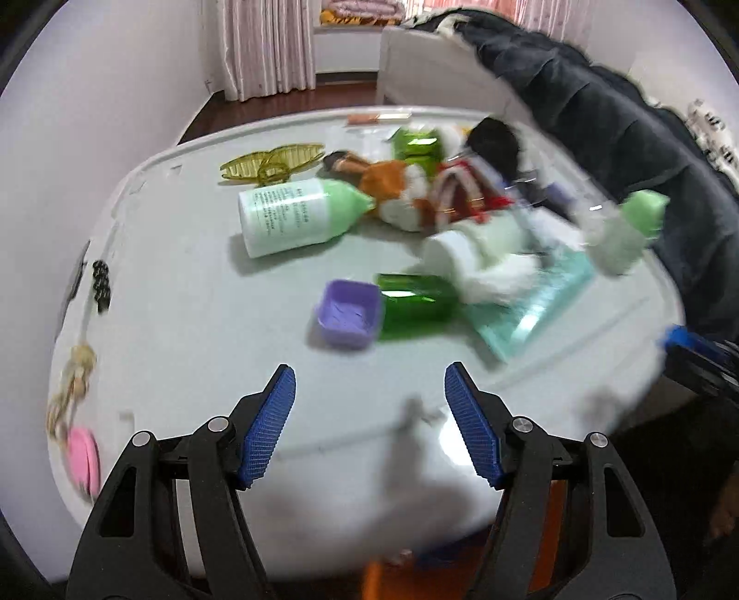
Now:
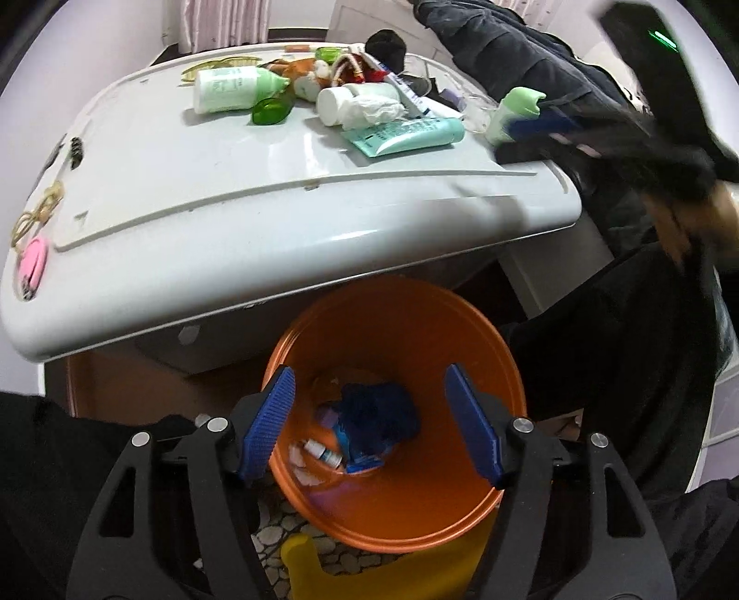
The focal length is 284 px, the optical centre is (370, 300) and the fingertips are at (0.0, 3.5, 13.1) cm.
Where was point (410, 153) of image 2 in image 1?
[542, 330]
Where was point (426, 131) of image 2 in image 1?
[558, 291]
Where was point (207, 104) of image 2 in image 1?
[261, 249]
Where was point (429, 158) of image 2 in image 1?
[558, 325]
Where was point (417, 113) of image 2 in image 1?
[546, 260]
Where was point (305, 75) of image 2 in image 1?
[398, 198]
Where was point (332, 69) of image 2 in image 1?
[435, 188]
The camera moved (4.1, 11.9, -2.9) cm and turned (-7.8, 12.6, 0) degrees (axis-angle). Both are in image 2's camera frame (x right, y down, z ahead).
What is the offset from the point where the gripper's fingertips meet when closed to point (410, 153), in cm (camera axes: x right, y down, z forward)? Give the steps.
Match in image 1: (542, 330)
Lens distortion: too large to triangulate
Depth by eye ≈ 22.4 cm
Right of the camera ≈ 3.5 cm
Down from the camera ≈ -12.8 cm
Offset = (right, down, depth) − fingertips = (3.5, -12.8, 22.4) − (0.0, 3.5, 13.1) = (3.5, -16.3, 9.3) cm
Is that point where the fingertips would close? no
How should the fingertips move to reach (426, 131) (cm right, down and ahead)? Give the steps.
Match in image 1: (558, 291)
Lens distortion: too large to triangulate
Depth by eye ≈ 21.4 cm
Right of the camera ≈ 4.9 cm
Down from the camera ≈ -14.8 cm
Offset = (right, down, depth) − fingertips = (4.9, -14.8, 21.4) − (0.0, 3.5, 13.1) = (4.9, -18.3, 8.3) cm
Is that point where the fingertips would close? no
